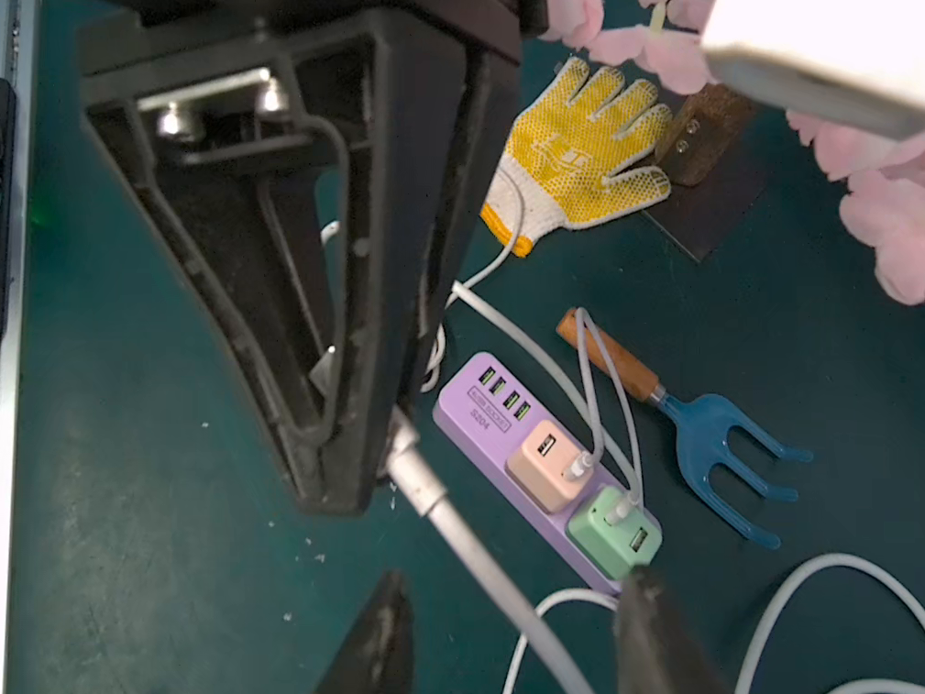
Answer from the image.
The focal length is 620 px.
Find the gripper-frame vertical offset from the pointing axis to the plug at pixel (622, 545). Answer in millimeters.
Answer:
195mm down
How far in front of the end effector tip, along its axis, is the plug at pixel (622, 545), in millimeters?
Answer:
177mm
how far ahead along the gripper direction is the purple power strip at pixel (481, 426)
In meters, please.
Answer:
0.249m
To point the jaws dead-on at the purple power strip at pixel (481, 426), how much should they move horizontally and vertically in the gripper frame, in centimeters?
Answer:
1.7cm left, 17.9cm down
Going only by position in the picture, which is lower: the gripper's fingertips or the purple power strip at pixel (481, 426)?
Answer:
The gripper's fingertips
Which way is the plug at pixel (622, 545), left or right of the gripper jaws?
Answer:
Right
